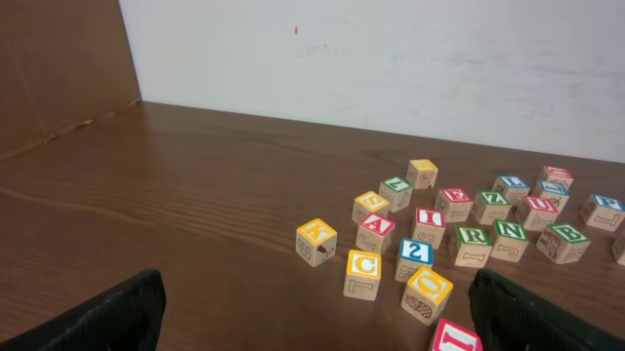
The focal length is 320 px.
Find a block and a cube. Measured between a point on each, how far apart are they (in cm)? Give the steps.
Block: at (315, 234), depth ≈ 30.9 cm
Cube: at (562, 243), depth ≈ 32.2 cm
Offset across the image ≈ 25.4 cm
Depth offset = 32.2 − 30.9 = 1.3 cm
Straight-line distance = √(offset across the image² + depth offset²) = √(25.4² + 1.3²) = 25.4 cm
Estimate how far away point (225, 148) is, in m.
0.52
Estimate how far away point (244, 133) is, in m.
0.57
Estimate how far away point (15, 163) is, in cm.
45.1
